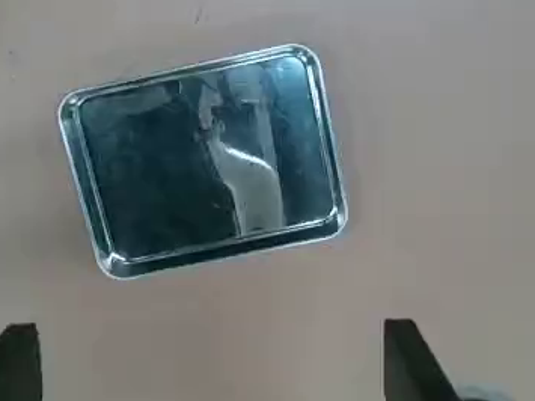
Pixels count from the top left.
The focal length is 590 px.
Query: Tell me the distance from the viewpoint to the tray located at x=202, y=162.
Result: Roughly 597 millimetres
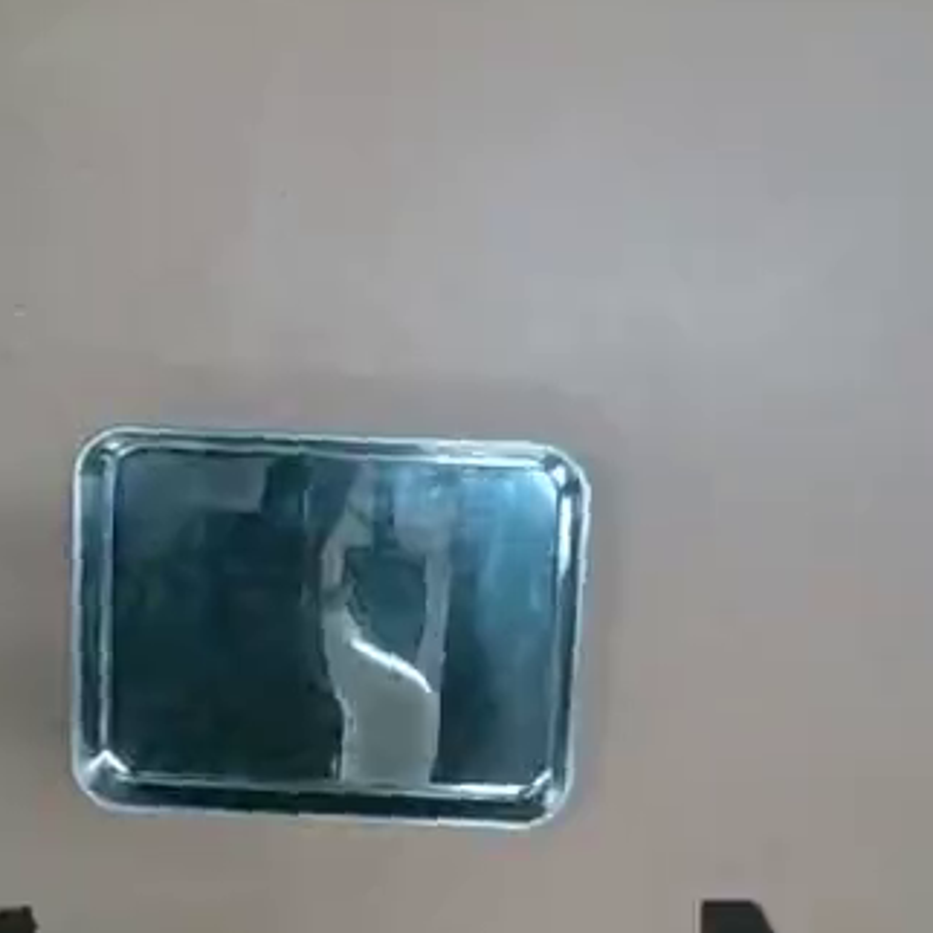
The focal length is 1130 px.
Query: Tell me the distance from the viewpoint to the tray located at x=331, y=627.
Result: Roughly 593 millimetres
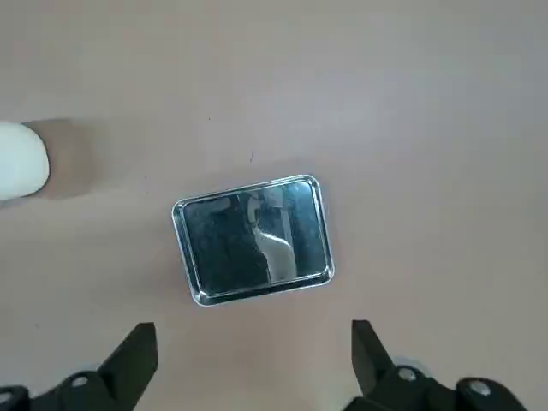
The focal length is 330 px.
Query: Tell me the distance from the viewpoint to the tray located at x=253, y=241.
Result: Roughly 601 millimetres
